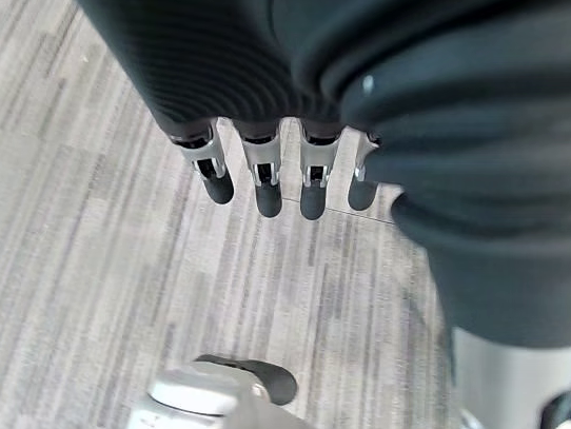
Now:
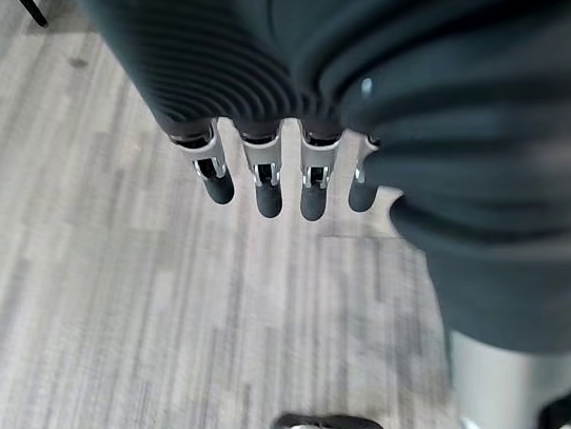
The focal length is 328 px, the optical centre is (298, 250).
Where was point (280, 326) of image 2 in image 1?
[214, 273]
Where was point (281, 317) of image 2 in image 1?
[216, 265]
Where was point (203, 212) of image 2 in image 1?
[150, 143]
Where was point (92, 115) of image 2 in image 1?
[39, 10]
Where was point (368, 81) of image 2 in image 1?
on the gripper
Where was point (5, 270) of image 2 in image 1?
out of view
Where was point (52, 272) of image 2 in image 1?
out of view
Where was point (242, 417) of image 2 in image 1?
[162, 353]
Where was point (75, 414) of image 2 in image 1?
out of view
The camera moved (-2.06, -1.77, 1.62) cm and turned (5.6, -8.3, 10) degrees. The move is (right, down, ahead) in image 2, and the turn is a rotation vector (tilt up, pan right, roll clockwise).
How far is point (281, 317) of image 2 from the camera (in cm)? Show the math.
In image 1: (216, 265)
Lens distortion: small
Corrected for the turn = (216, 265) rotated by (-5.6, 8.3, -10) degrees = (271, 306)
Shift in y = 306 − 317 = -11 px
Pixels from centre = 306 − 250 = 56 px
Depth = (focal length × move down − pixels from centre × move ahead) ÷ shift = (328 × (-1.77) − 56 × 1.62) ÷ (-11) = (-580.56 − 90.72) ÷ (-11) = -671.28 ÷ (-11) = 61.0 cm
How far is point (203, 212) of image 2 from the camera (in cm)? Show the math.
In image 1: (150, 143)
Lens distortion: small
Corrected for the turn = (150, 143) rotated by (-5.6, 8.3, -10) degrees = (194, 203)
Shift in x = 194 − 203 = -9 px, too small to triangulate
Depth by eye ≈ 68.7 cm
